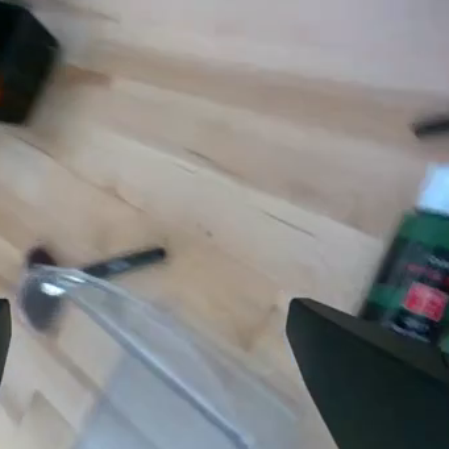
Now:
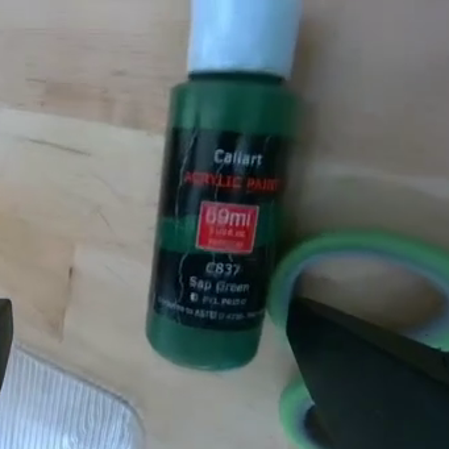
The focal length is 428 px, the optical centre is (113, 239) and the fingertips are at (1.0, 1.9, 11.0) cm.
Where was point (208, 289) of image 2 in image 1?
[403, 333]
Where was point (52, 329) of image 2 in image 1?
[242, 343]
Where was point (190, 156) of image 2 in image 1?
[409, 254]
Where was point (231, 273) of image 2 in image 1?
[422, 329]
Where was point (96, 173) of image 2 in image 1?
[315, 248]
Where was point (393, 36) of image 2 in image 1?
out of view
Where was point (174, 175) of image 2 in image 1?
[391, 262]
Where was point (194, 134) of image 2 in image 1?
[415, 243]
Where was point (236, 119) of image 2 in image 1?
[446, 241]
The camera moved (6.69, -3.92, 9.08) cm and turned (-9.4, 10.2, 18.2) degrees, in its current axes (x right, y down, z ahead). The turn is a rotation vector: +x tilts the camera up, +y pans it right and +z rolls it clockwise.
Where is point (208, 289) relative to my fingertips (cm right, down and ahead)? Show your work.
In image 1: (403, 333)
Lens distortion: small
With the camera's turn undone = (403, 333) rotated by (9.4, -10.2, -18.2) degrees = (305, 183)
Parallax in y = 183 − 289 = -106 px
Pixels from centre = 183 − 239 = -56 px
Depth = (focal length × move down − pixels from centre × move ahead) / parallax = (428 × (-3.92) − (-56) × 9.08) / (-106) = (-1677.76 − (-508.48)) / (-106) = -1169.28 / (-106) = 11.0 cm
Right of the camera = (x − centre x) × depth / focal length = (208 − 113) × 11.0 / 428 = 2.4 cm
Down from the camera = (y − centre y) × depth / focal length = (289 − 239) × 11.0 / 428 = 1.3 cm
From the fingertips = (right, down, depth) − fingertips = (2.4, 1.3, 11.0) − (1.0, 1.9, 11.0) = (1.4, -0.6, 0.0) cm
Between the fingers? yes
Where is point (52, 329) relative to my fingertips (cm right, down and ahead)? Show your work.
In image 1: (242, 343)
Lens distortion: small
With the camera's turn undone = (242, 343) rotated by (9.4, -10.2, -18.2) degrees = (175, 238)
Parallax in x = 175 − 52 = 123 px
Pixels from centre = 175 − 113 = 62 px
Depth = (focal length × move right − pixels from centre × move ahead) / parallax = (428 × 6.69 − 62 × 9.08) / 123 = (2863.32 − 562.96) / 123 = 2300.36 / 123 = 18.7 cm
Right of the camera = (x − centre x) × depth / focal length = (52 − 113) × 18.7 / 428 = -2.7 cm
Down from the camera = (y − centre y) × depth / focal length = (329 − 239) × 18.7 / 428 = 3.9 cm
From the fingertips = (right, down, depth) − fingertips = (-2.7, 3.9, 18.7) − (1.0, 1.9, 11.0) = (-3.7, 2.0, 7.7) cm
Between the fingers? no
